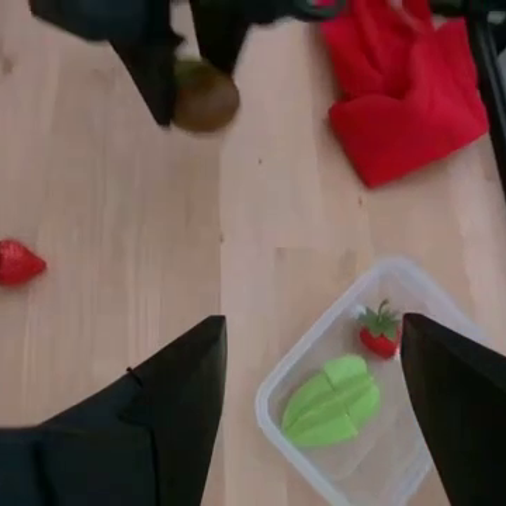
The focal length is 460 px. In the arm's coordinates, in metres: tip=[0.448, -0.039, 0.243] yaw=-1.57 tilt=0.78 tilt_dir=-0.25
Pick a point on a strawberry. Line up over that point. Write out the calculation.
Strawberry: pixel (3, 262)
Spot straight below the gripper: (204, 407)
Offset right in the image ≈ -0.144 m
Offset up in the image ≈ 0.088 m
Image right, in the arm's axes = (cos(yaw), sin(yaw)) = (cos(-1.57), sin(-1.57)) = (0.001, -1.000)
Image up, in the arm's axes = (-sin(yaw), cos(yaw)) = (1.000, 0.001)
Move = offset right × image right + offset up × image up = -0.144 × (0.001, -1.000) + 0.088 × (1.000, 0.001) = (0.088, 0.144) m
Target = tip + move = (0.448, -0.039) + (0.088, 0.144) = (0.536, 0.105) m
Length of the move = √(0.088² + 0.144²) = 0.169 m
Lined up before the move (within 0.02 m)? 0.169 ≥ 0.02, so no
